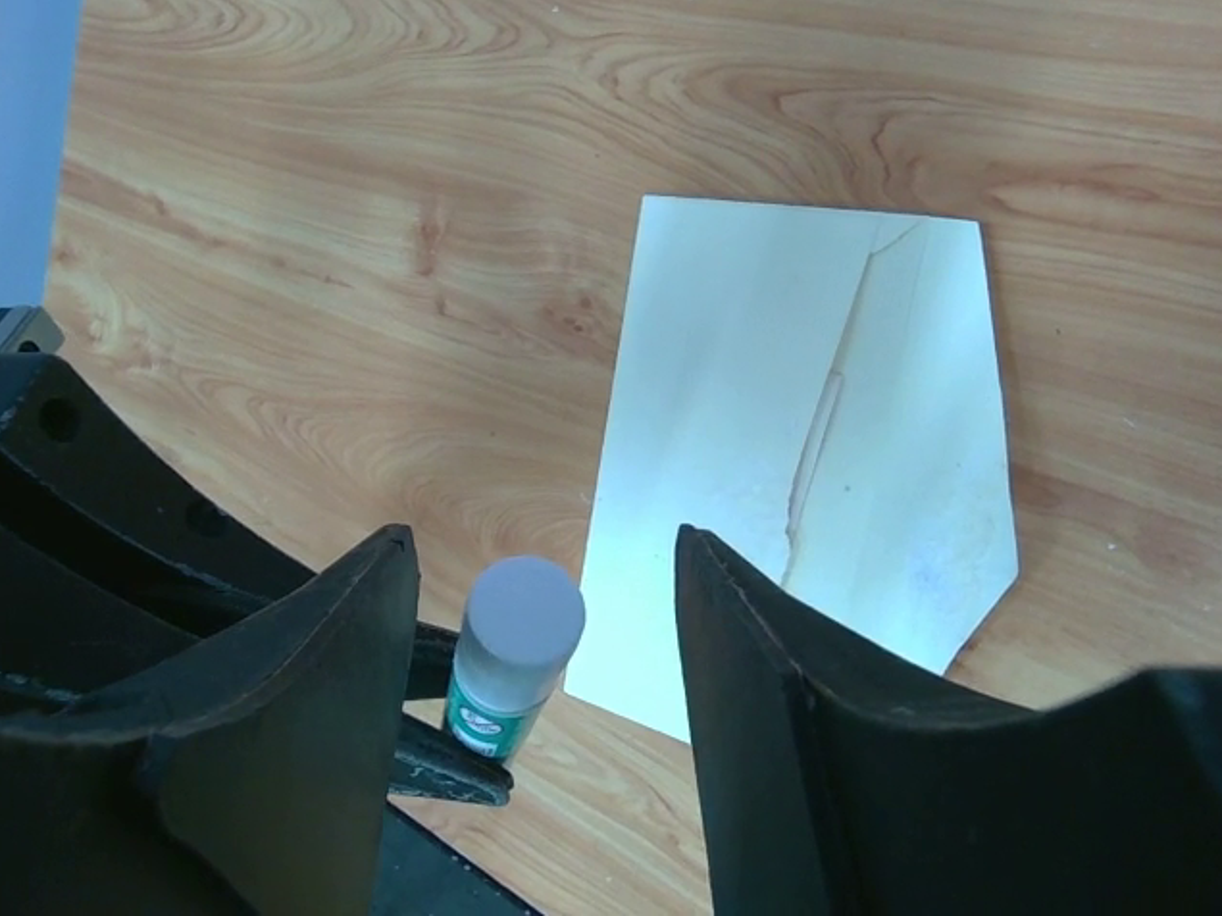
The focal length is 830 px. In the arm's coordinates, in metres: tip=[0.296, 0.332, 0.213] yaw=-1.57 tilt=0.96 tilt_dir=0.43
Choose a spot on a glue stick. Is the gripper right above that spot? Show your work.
Glue stick: pixel (526, 607)
Where the gripper would land: (511, 549)
Offset right in the image: about 0.004 m
Offset up in the image: about -0.009 m
Image right, in the arm's axes = (cos(yaw), sin(yaw)) = (cos(-1.57), sin(-1.57)) = (0.001, -1.000)
Image up, in the arm's axes = (-sin(yaw), cos(yaw)) = (1.000, 0.001)
Move = offset right * image right + offset up * image up = 0.004 * (0.001, -1.000) + (-0.009) * (1.000, 0.001) = (-0.009, -0.004) m
New position = tip + move = (0.296, 0.332) + (-0.009, -0.004) = (0.287, 0.328) m
Length of the move = sqrt((-0.009)^2 + (-0.004)^2) = 0.010 m
Lined up (within 0.02 m)? 0.010 < 0.02, so yes
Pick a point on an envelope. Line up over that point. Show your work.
Envelope: pixel (805, 433)
Where the gripper would land: (511, 549)
Offset right in the image: about 0.004 m
Offset up in the image: about 0.018 m
Image right, in the arm's axes = (cos(yaw), sin(yaw)) = (cos(-1.57), sin(-1.57)) = (0.001, -1.000)
Image up, in the arm's axes = (-sin(yaw), cos(yaw)) = (1.000, 0.001)
Move = offset right * image right + offset up * image up = 0.004 * (0.001, -1.000) + 0.018 * (1.000, 0.001) = (0.018, -0.004) m
New position = tip + move = (0.296, 0.332) + (0.018, -0.004) = (0.314, 0.328) m
Length of the move = sqrt(0.018^2 + (-0.004)^2) = 0.018 m
Already lined up (within 0.02 m)? 0.018 < 0.02, so yes
